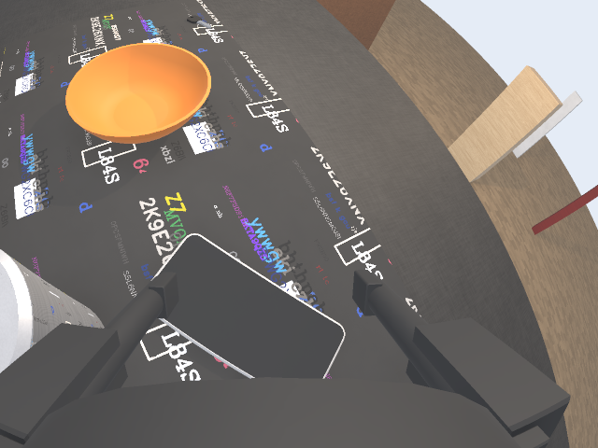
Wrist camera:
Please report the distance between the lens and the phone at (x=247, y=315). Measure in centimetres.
21.3 cm
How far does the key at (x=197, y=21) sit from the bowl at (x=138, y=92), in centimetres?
18.0 cm
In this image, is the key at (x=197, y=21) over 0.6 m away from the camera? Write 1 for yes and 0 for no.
0
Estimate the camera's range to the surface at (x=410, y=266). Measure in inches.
11.4 in
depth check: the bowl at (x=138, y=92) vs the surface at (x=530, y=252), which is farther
the surface at (x=530, y=252)
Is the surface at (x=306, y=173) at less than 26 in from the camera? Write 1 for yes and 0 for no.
1
